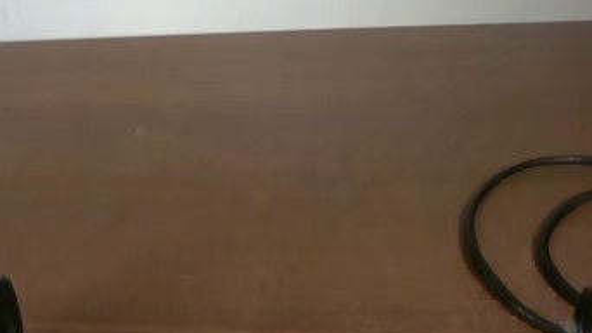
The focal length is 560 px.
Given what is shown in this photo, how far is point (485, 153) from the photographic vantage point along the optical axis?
0.41m

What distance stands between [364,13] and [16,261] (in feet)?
1.36

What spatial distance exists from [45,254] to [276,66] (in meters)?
0.28

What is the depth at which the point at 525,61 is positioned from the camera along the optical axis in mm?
524

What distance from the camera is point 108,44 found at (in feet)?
2.00

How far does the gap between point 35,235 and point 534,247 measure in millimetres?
310

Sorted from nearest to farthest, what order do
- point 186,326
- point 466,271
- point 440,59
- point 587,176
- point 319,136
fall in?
point 186,326
point 466,271
point 587,176
point 319,136
point 440,59

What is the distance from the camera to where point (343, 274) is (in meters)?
0.33

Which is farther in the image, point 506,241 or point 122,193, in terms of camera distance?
point 122,193

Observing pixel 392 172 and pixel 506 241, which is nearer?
pixel 506 241

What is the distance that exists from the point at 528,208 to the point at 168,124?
0.28 m

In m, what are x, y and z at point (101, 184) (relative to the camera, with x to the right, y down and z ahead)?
(-0.139, 0.012, 0.406)

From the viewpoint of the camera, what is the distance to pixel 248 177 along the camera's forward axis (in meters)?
0.40

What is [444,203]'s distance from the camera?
1.217ft

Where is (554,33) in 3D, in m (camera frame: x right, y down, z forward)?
(0.270, -0.138, 0.570)

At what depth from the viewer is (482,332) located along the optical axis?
29.1 centimetres

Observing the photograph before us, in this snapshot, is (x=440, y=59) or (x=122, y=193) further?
(x=440, y=59)

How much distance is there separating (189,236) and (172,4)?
33.3 centimetres

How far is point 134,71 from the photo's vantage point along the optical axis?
55.1cm

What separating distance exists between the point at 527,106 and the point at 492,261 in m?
0.19

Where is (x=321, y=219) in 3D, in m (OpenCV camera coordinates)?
(0.016, 0.033, 0.365)

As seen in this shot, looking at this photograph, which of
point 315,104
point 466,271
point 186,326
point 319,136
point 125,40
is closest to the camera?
point 186,326

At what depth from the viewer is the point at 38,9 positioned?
23.95 inches
